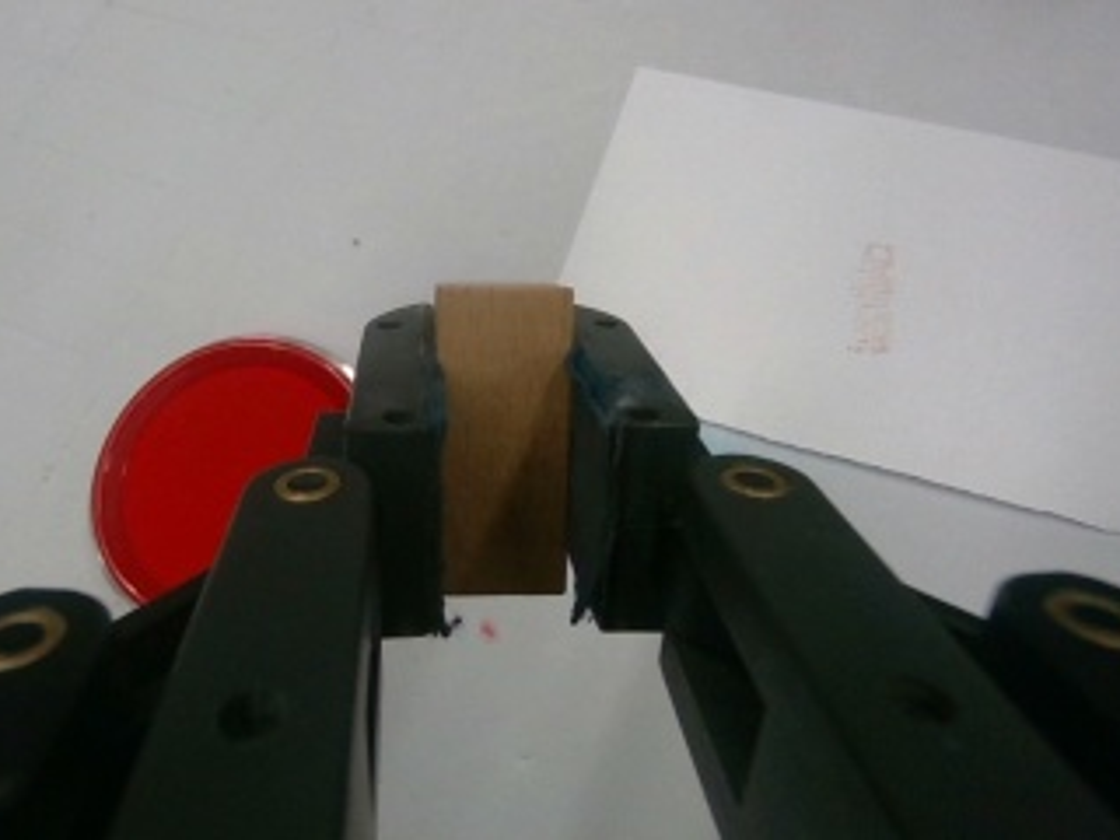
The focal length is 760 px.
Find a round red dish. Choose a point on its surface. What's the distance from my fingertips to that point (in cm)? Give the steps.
Where the fingertips would meet: at (485, 387), depth ≈ 10.8 cm
Round red dish: at (218, 421), depth ≈ 19.8 cm
Forward = object depth - fingertip depth = 19.8 - 10.8 = 9.0 cm
Right of the fingertips ≈ -6.6 cm
Down from the fingertips ≈ 0.5 cm
Total distance = √(forward² + right² + down²) = √(9.0² + (-6.6)² + 0.5²) = 11.2 cm
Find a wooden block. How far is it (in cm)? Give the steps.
Location: (505, 323)
Edges: (504, 285), (504, 593)
Apparent size = 593 - 285 = 308 px
True size ≈ 4.0 cm
Distance = focal length · true size / apparent size = 760 · 4.0 / 308 = 9.9 cm
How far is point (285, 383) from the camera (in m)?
0.199
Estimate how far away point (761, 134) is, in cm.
21.7
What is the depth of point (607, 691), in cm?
17.6
